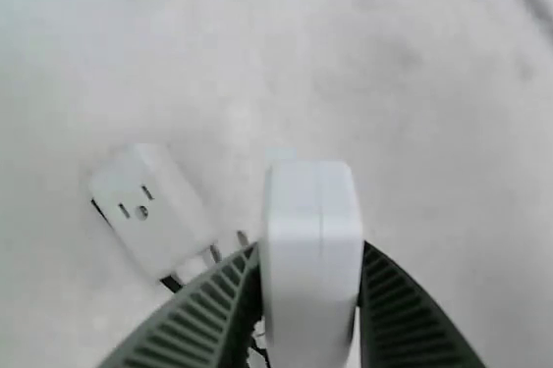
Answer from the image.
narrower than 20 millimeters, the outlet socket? no
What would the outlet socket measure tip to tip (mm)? 50
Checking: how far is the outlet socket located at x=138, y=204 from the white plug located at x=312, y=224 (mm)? 89
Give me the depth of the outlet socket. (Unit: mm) 169
